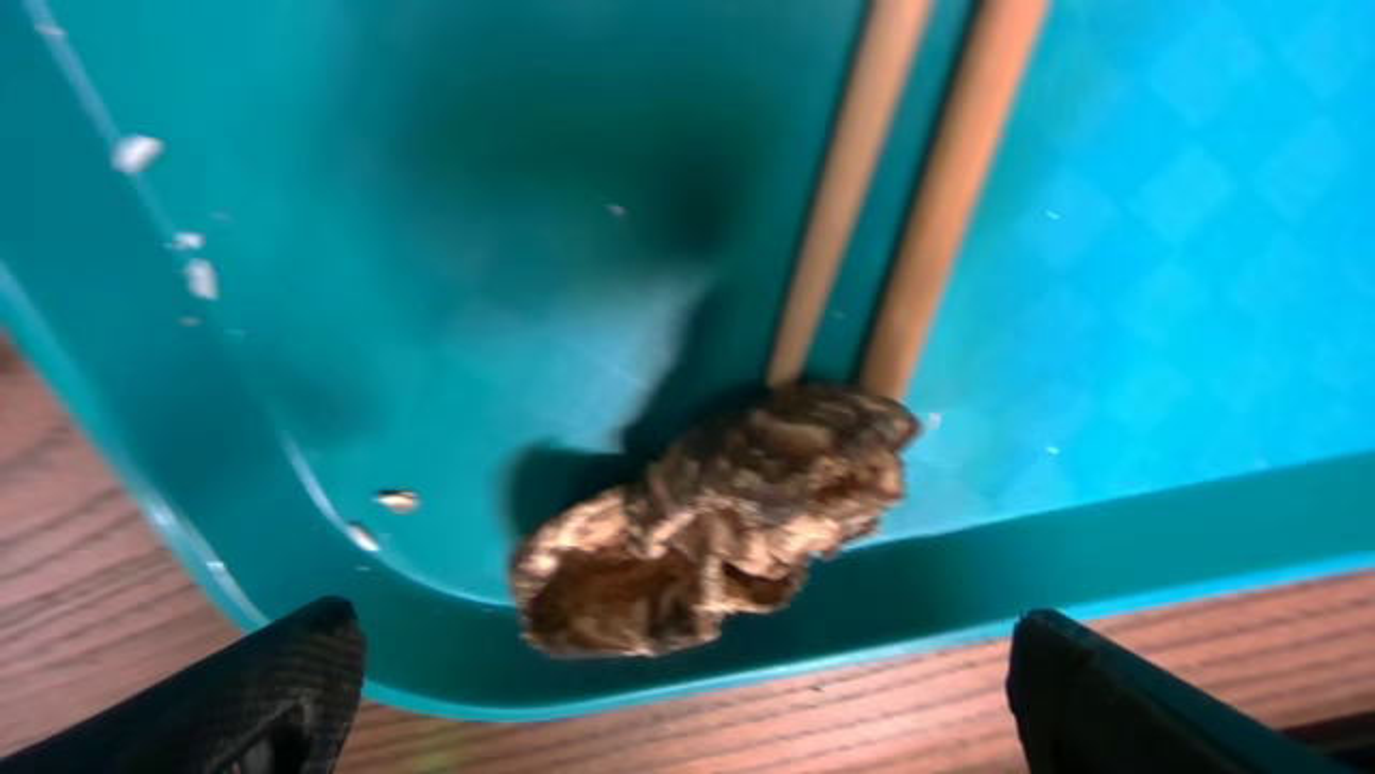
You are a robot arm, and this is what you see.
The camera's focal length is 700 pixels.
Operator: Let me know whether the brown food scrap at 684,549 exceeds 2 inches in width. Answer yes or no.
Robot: no
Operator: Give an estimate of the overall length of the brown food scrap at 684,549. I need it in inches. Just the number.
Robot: 2.8
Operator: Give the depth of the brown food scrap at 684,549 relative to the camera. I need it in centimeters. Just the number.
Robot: 10.7
